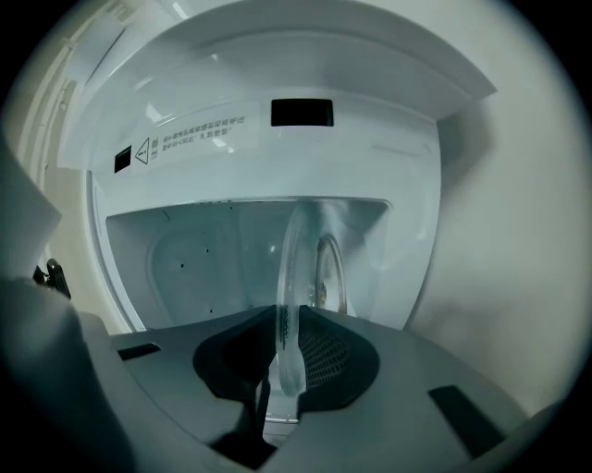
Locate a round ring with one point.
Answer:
(327, 272)

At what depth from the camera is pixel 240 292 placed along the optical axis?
1.022 feet

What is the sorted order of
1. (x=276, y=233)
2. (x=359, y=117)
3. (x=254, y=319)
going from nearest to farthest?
(x=359, y=117)
(x=254, y=319)
(x=276, y=233)

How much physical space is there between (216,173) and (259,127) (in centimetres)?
2.2

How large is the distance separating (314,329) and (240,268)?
26.9 cm

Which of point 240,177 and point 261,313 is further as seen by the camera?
point 261,313

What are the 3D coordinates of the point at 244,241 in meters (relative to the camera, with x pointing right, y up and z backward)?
(-0.110, -0.013, -0.295)

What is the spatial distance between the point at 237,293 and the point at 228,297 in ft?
0.110

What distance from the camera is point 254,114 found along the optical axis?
38 millimetres

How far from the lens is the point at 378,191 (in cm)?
4.4

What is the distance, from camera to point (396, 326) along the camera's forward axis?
6.1 centimetres

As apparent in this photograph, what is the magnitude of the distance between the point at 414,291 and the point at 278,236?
24.7cm

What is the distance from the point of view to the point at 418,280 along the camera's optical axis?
52 millimetres

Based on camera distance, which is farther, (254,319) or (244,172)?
(254,319)

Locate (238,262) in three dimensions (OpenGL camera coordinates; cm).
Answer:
(-13.0, -6.2, -30.3)

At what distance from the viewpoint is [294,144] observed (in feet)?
0.134

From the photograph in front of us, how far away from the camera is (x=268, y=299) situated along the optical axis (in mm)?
348

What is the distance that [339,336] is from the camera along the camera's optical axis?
0.060 m
